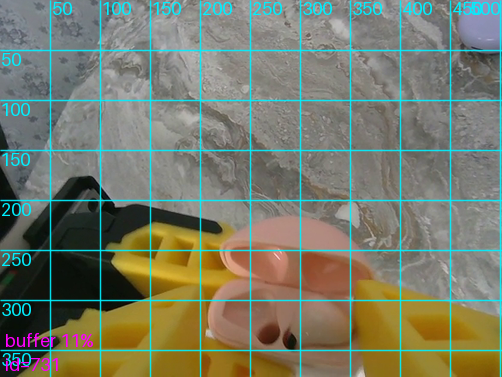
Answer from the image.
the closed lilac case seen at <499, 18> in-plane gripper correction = 158 millimeters right, then 70 millimeters up
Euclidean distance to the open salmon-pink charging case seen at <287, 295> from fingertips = 9 millimeters
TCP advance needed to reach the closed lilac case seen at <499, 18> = 187 millimeters
